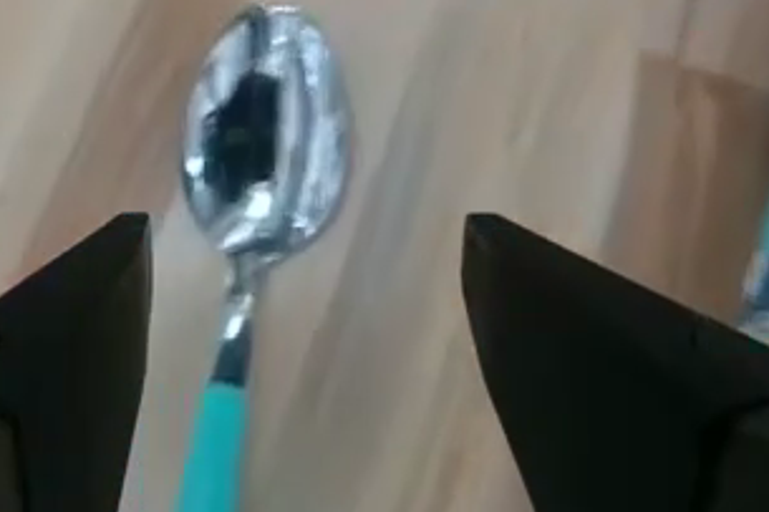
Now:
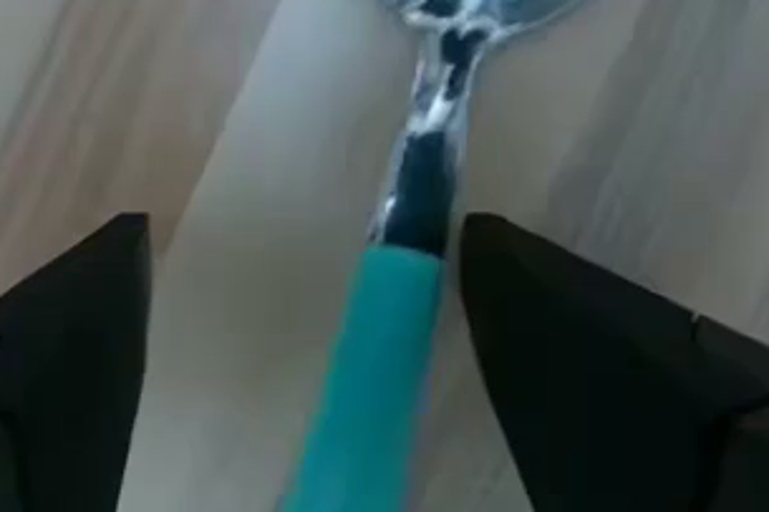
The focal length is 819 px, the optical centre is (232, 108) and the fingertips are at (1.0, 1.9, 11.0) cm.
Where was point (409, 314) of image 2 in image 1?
[231, 423]
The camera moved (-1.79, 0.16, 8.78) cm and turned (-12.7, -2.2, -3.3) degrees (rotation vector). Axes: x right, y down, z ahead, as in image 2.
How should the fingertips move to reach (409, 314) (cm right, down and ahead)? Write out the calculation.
Same point in image 1: (231, 423)
Lens distortion: small
With the camera's turn undone = (231, 423) rotated by (12.7, 2.2, 3.3) degrees = (250, 229)
Parallax in x = 250 - 409 = -159 px
Pixels from centre = 250 - 232 = 18 px
Depth = (focal length · move right - pixels from centre · move ahead) / parallax = (819 · (-1.79) - 18 · 8.78) / (-159) = (-1466.01 - 158.04) / (-159) = -1624.05 / (-159) = 10.2 cm
Right of the camera = (x - centre x) · depth / focal length = (409 - 232) · 10.2 / 819 = 2.2 cm
Down from the camera = (y - centre y) · depth / focal length = (314 - 108) · 10.2 / 819 = 2.6 cm
Offset = (right, down, depth) - fingertips = (2.2, 2.6, 10.2) - (1.0, 1.9, 11.0) = (1.2, 0.7, -0.8) cm
Is that point where the fingertips would close? yes
